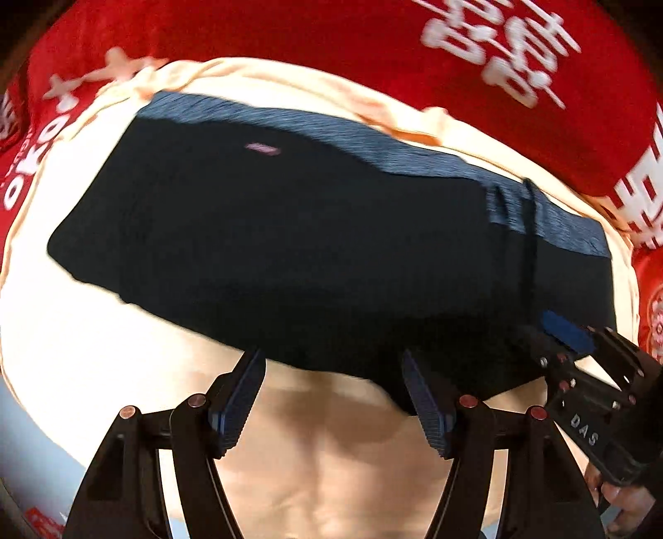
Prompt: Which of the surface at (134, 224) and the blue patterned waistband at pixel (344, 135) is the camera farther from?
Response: The blue patterned waistband at pixel (344, 135) is further.

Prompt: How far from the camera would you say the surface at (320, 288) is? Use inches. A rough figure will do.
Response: 6 in from the camera.

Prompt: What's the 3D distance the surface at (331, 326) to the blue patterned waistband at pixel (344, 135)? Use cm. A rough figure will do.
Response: About 15 cm.

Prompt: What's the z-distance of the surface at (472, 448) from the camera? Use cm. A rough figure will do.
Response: It's 5 cm away.

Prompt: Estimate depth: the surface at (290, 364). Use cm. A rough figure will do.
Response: It's roughly 16 cm from the lens.

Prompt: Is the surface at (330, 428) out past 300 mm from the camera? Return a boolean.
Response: false

